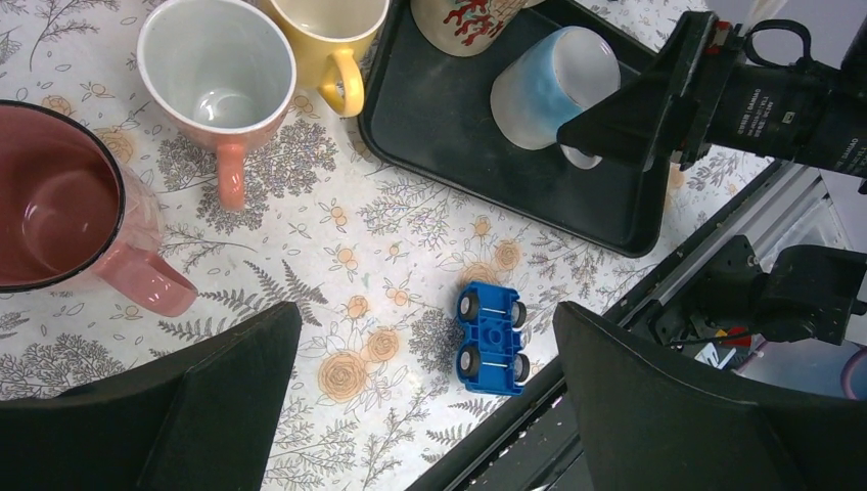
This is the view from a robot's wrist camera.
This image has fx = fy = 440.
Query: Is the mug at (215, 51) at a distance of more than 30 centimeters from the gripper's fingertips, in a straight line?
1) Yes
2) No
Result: 2
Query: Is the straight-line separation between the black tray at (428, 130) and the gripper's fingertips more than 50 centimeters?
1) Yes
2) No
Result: 2
